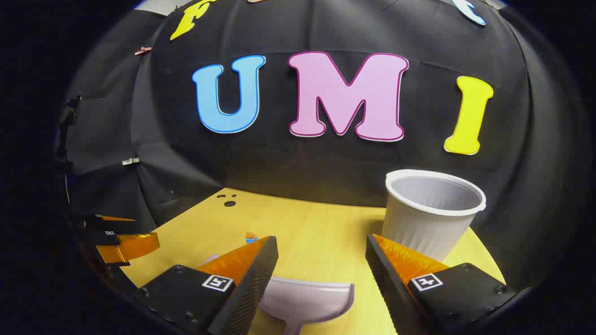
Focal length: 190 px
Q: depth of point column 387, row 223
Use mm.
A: The range from the camera to point column 387, row 223 is 319 mm.
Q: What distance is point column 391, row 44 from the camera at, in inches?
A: From the viewpoint of this photo, point column 391, row 44 is 13.4 in away.
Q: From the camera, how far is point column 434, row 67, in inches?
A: Along the camera's viewing axis, point column 434, row 67 is 12.8 in out.
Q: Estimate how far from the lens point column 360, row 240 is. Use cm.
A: Point column 360, row 240 sits 47.2 cm from the camera.
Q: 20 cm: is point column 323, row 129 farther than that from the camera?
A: yes
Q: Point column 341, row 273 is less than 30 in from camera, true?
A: yes
